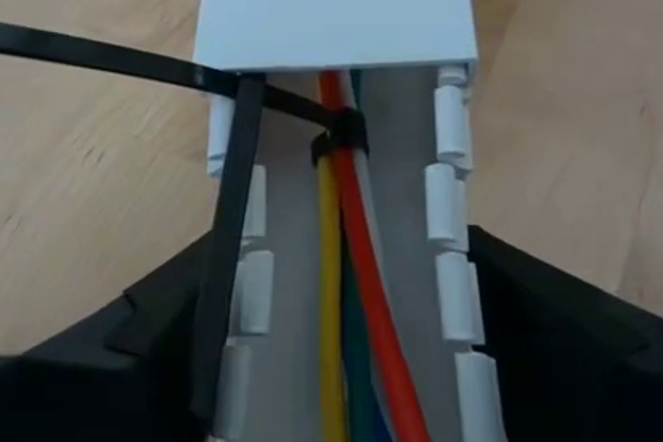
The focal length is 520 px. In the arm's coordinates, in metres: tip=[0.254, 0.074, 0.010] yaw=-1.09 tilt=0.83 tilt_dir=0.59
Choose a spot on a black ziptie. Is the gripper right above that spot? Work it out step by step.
Black ziptie: at (228, 256)
Going straight down, the gripper lands at: (352, 254)
Gap right in the picture ≈ -0.016 m
Gap up in the picture ≈ -0.012 m
Picture right, in the arm's axes = (cos(yaw), sin(yaw)) = (cos(-1.09), sin(-1.09)) = (0.462, -0.887)
Picture up, in the arm's axes = (-sin(yaw), cos(yaw)) = (0.887, 0.462)
Move = gap right × picture right + gap up × picture up = -0.016 × (0.462, -0.887) + (-0.012) × (0.887, 0.462) = (-0.018, 0.009) m
Goal = tip + move = (0.254, 0.074) + (-0.018, 0.009) = (0.236, 0.083) m
Distance to move = √((-0.018)² + 0.009²) = 0.02012 m
Lined up (within 0.02 m)? 0.02012 ≥ 0.02, so no
